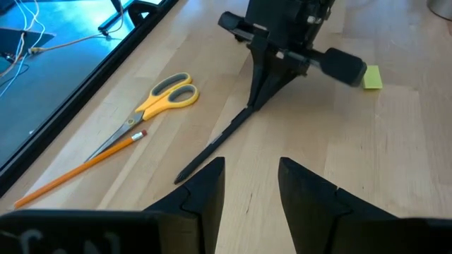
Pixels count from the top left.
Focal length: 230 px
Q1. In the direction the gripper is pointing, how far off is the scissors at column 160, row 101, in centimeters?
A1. Approximately 23.7 cm

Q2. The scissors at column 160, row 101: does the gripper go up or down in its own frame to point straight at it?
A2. Down

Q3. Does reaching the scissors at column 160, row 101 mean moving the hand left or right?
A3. Left

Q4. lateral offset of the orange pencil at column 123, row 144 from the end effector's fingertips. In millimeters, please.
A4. 153 mm left

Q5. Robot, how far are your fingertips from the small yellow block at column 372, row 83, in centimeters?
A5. Approximately 27.2 cm

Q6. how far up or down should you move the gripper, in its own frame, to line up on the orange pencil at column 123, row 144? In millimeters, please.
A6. 69 mm down

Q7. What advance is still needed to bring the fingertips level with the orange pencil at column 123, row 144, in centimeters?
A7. Approximately 18.6 cm

